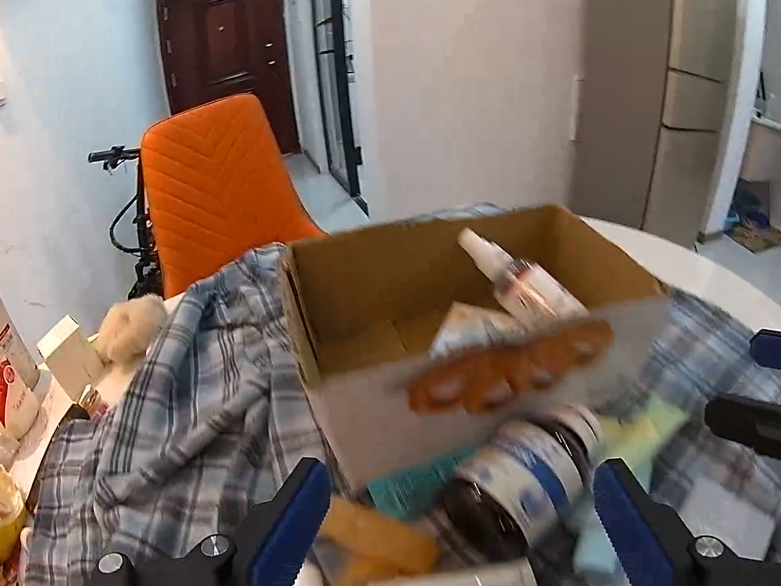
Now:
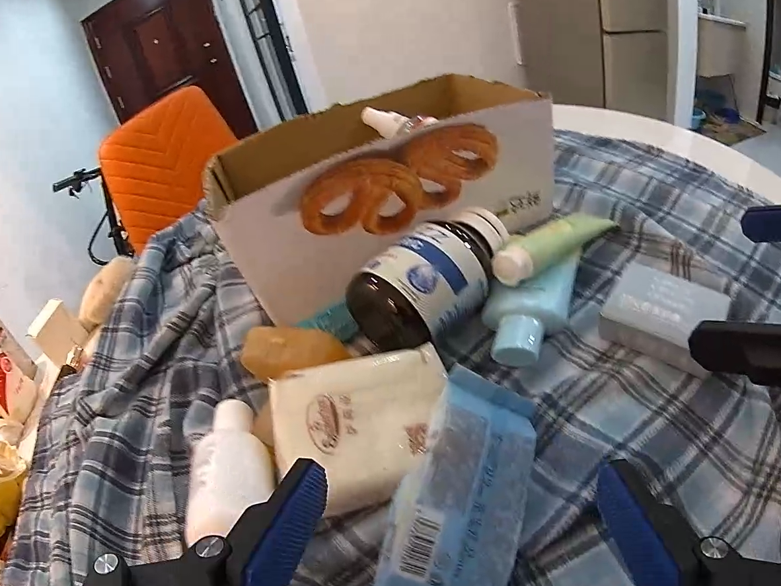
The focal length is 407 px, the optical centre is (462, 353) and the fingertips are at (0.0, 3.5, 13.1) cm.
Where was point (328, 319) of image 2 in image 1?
[406, 485]
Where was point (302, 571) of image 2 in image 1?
out of view
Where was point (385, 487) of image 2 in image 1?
out of view
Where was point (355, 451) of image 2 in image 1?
out of view
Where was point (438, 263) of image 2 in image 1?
[547, 483]
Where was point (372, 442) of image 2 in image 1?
out of view
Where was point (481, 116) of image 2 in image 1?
[609, 312]
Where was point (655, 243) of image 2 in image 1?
[721, 447]
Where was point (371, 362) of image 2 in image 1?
[472, 578]
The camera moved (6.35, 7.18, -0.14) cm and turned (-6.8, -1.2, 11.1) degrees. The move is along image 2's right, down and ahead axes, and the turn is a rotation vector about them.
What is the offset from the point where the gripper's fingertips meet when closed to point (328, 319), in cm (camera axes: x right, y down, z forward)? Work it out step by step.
In image 1: (406, 485)
Lens distortion: small
Without the rotation = (406, 485) rotated by (6.8, 1.2, -11.1) degrees = (437, 441)
Parallax in y = 441 − 319 = 122 px
Pixels from centre = 441 − 353 = 88 px
Depth = (focal length × move down − pixels from centre × move ahead) ÷ parallax = (407 × 7.18 − 88 × (-0.14)) ÷ 122 = (2922.26 − (-12.32)) ÷ 122 = 2934.58 ÷ 122 = 24.1 cm
Right of the camera ≈ -8.3 cm
Down from the camera ≈ -2.1 cm
Offset = (right, down, depth) − fingertips = (-8.3, -2.1, 24.1) − (0.0, 3.5, 13.1) = (-8.3, -5.6, 11.0) cm
Would closing now pinch that exact spot? no
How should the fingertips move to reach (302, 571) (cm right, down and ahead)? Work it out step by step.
In image 1: out of view, so can't triangulate
Depth by eye ≈ 13.7 cm
Right of the camera ≈ -6.4 cm
Down from the camera ≈ 8.7 cm
Offset = (right, down, depth) − fingertips = (-6.4, 8.7, 13.7) − (0.0, 3.5, 13.1) = (-6.4, 5.2, 0.6) cm
Would closing now pinch that exact spot? no
